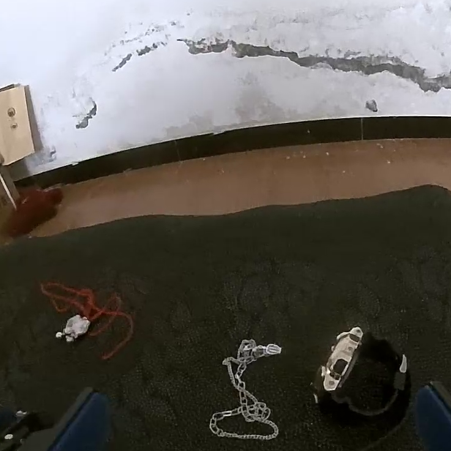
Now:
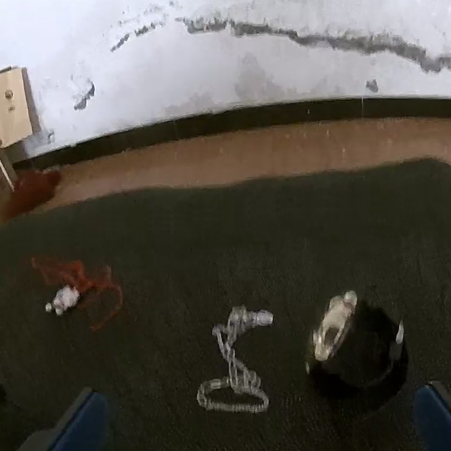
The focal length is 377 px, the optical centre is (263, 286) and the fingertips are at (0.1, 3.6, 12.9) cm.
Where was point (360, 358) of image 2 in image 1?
[366, 387]
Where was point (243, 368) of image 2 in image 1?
[253, 398]
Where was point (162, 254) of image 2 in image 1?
[170, 282]
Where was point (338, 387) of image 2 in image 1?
[345, 415]
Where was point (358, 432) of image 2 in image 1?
out of view
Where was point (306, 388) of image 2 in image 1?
[315, 417]
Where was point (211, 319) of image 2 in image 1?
[220, 347]
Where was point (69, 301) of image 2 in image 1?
[79, 329]
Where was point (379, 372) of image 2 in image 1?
[384, 401]
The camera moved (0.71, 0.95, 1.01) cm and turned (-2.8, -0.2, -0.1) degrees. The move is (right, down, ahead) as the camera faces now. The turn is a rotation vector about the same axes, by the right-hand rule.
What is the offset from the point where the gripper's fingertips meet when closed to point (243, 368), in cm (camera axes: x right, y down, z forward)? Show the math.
Same point in image 1: (253, 398)
Lens distortion: small
With the camera's turn undone = (253, 398) rotated by (2.8, 0.2, 0.1) degrees = (254, 378)
Parallax in x = 254 - 243 = 11 px
Pixels from centre = 254 - 263 = -9 px
Depth = (focal length * move right - pixels from centre * move ahead) / parallax = (377 * 0.71 - (-9) * 1.01) / 11 = (267.67 - (-9.09)) / 11 = 276.76 / 11 = 25.2 cm
Right of the camera = (x - centre x) * depth / focal length = (243 - 263) * 25.2 / 377 = -1.3 cm
Down from the camera = (y - centre y) * depth / focal length = (368 - 286) * 25.2 / 377 = 5.5 cm
From the fingertips = (right, down, depth) - fingertips = (-1.3, 5.5, 25.2) - (0.1, 3.6, 12.9) = (-1.4, 1.9, 12.3) cm
Between the fingers? no
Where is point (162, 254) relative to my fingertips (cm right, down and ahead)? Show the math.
Same point in image 1: (170, 282)
Lens distortion: small
With the camera's turn undone = (170, 282) rotated by (2.8, 0.2, 0.1) degrees = (171, 263)
Parallax in x = 171 - 162 = 9 px, too small to triangulate
Depth by eye: about 35.4 cm
Right of the camera: about -9.8 cm
Down from the camera: about -3.0 cm
From the fingertips = (right, down, depth) - fingertips = (-9.8, -3.0, 35.4) - (0.1, 3.6, 12.9) = (-9.9, -6.6, 22.5) cm
Between the fingers? no
